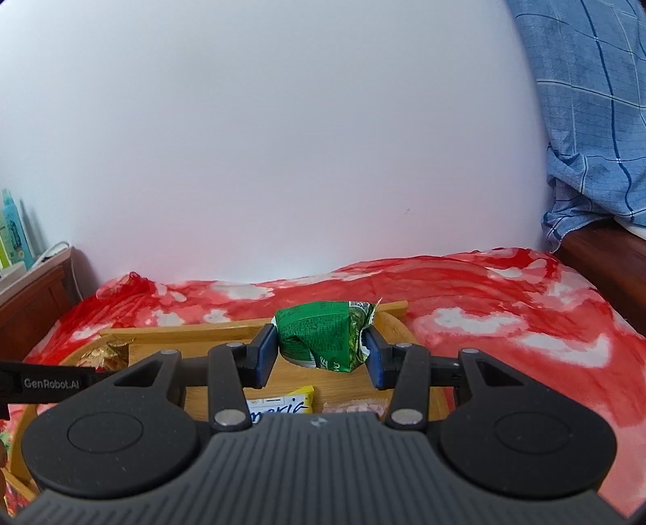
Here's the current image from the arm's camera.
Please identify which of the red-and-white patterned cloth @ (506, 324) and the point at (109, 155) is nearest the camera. the red-and-white patterned cloth @ (506, 324)
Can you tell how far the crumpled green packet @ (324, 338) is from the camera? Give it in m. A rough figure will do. 0.13 m
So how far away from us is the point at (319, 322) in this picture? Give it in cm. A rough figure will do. 14 cm
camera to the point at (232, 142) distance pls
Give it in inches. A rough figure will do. 17 in
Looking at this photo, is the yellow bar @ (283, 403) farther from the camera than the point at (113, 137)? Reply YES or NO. NO
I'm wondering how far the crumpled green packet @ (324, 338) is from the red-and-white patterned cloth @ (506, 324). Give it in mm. 230 mm
